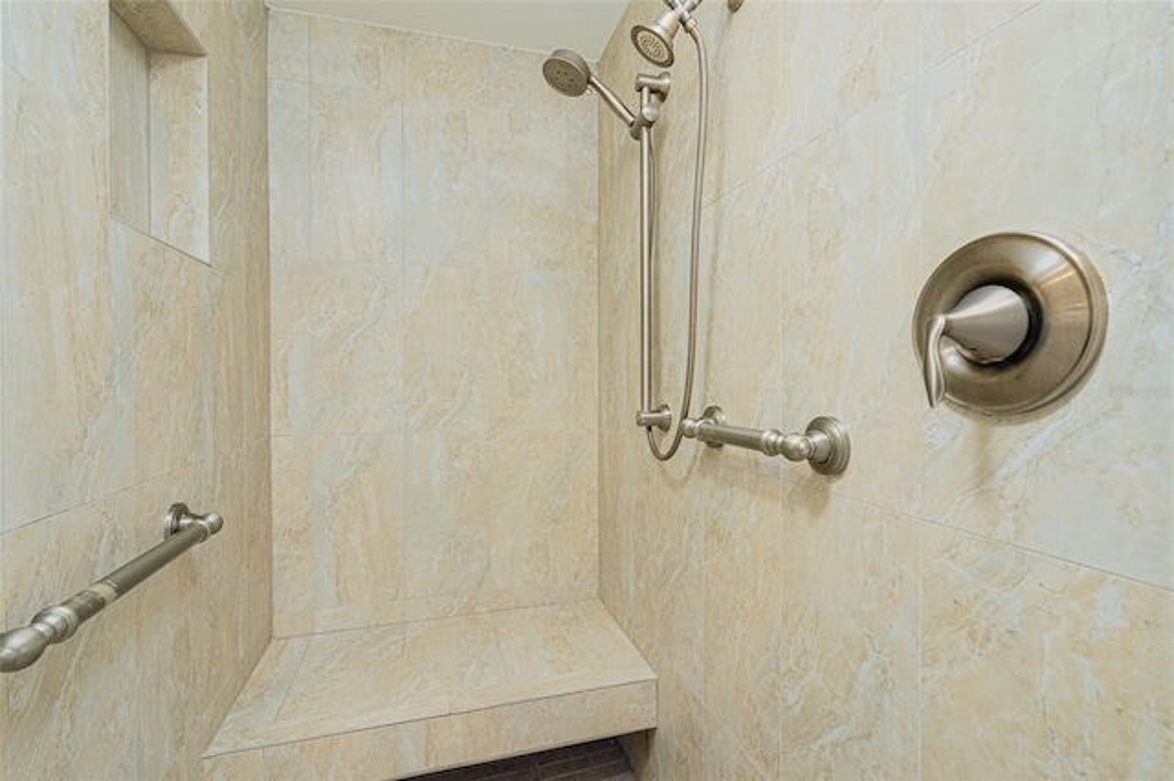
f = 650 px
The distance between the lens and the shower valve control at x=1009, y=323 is 513 millimetres.
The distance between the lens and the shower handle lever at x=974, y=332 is 522 millimetres.
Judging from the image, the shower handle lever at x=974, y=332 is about 99 millimetres long.
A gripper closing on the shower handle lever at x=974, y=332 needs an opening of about 57 millimetres.
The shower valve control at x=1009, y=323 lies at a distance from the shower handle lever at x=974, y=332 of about 25 millimetres.
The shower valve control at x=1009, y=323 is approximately 162 millimetres in width.
